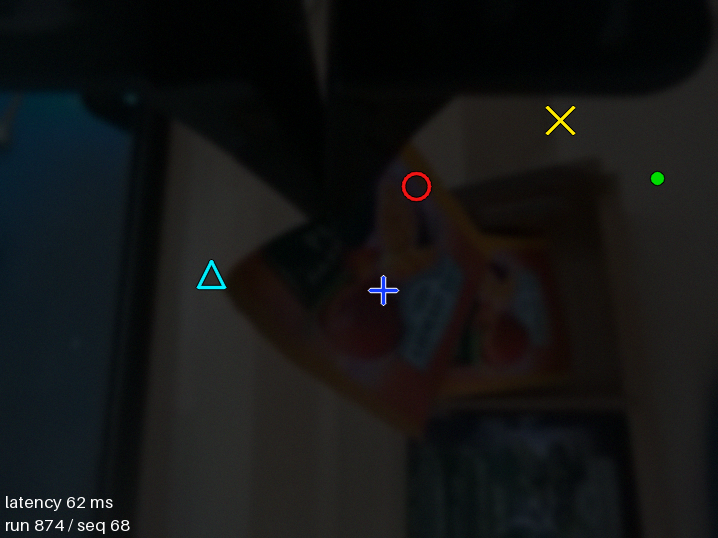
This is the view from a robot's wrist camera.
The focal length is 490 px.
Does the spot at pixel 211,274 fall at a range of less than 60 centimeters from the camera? Yes
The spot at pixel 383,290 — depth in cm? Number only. 11.9
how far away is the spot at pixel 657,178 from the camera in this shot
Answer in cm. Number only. 20.5
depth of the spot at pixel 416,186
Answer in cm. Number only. 12.8
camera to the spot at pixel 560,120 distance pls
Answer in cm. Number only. 23.4
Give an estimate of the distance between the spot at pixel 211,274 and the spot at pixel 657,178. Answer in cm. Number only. 27.6
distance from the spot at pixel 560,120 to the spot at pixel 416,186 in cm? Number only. 14.5
